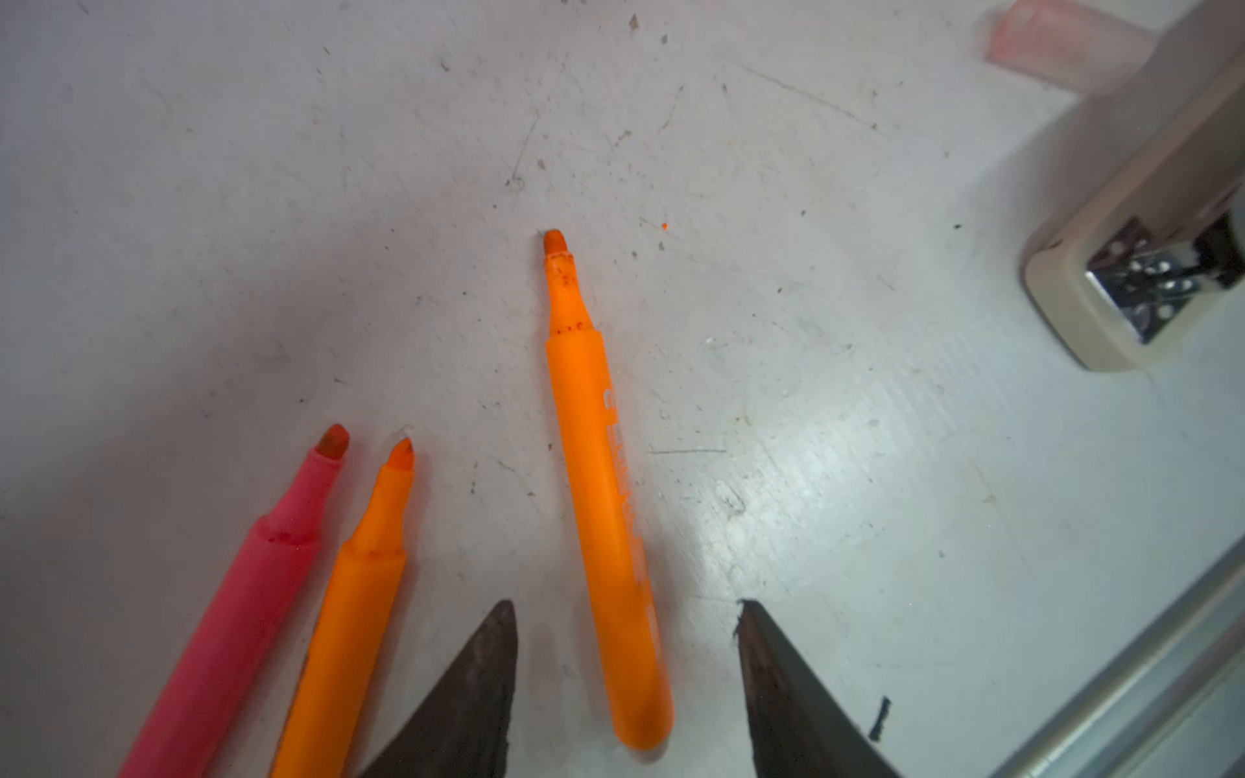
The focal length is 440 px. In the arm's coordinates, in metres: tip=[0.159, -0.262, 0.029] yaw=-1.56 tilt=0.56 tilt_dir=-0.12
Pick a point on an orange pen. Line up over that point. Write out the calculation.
Orange pen: at (620, 592)
Spot straight below the gripper: (621, 622)
Gap right in the picture: about -0.001 m
Gap up in the picture: about 0.006 m
Picture right, in the arm's axes = (cos(yaw), sin(yaw)) = (cos(-1.56), sin(-1.56)) = (0.011, -1.000)
Picture up, in the arm's axes = (-sin(yaw), cos(yaw)) = (1.000, 0.011)
Move = gap right * picture right + gap up * picture up = -0.001 * (0.011, -1.000) + 0.006 * (1.000, 0.011) = (0.006, 0.001) m
New position = tip + move = (0.159, -0.262) + (0.006, 0.001) = (0.165, -0.261) m
Length of the move = sqrt(0.006^2 + 0.001^2) = 0.006 m
Lined up before the move (within 0.02 m)? 0.006 < 0.02, so yes
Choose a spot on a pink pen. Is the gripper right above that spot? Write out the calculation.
Pink pen: at (222, 657)
Spot straight below the gripper: (621, 622)
Gap right in the picture: about -0.092 m
Gap up in the picture: about -0.007 m
Picture right, in the arm's axes = (cos(yaw), sin(yaw)) = (cos(-1.56), sin(-1.56)) = (0.011, -1.000)
Picture up, in the arm's axes = (-sin(yaw), cos(yaw)) = (1.000, 0.011)
Move = gap right * picture right + gap up * picture up = -0.092 * (0.011, -1.000) + (-0.007) * (1.000, 0.011) = (-0.008, 0.092) m
New position = tip + move = (0.159, -0.262) + (-0.008, 0.092) = (0.151, -0.170) m
Length of the move = sqrt((-0.008)^2 + 0.092^2) = 0.092 m
Lined up (within 0.02 m)? 0.092 >= 0.02, so no
